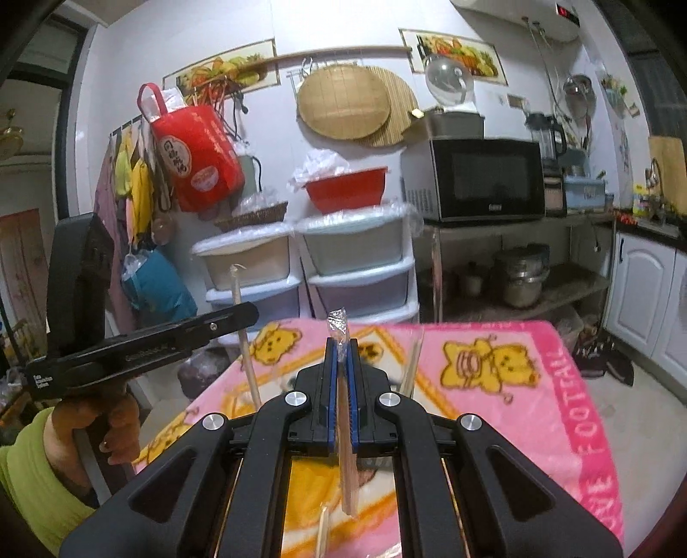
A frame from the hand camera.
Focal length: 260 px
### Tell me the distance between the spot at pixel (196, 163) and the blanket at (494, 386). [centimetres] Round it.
Around 104 cm

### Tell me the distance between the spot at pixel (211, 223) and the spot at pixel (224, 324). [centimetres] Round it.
Around 101 cm

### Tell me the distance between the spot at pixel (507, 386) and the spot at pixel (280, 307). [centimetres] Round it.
Around 70 cm

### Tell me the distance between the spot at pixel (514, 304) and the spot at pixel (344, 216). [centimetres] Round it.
Around 75 cm

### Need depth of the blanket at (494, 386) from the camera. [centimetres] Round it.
Around 40 cm

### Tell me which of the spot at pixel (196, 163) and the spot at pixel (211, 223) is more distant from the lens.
The spot at pixel (211, 223)

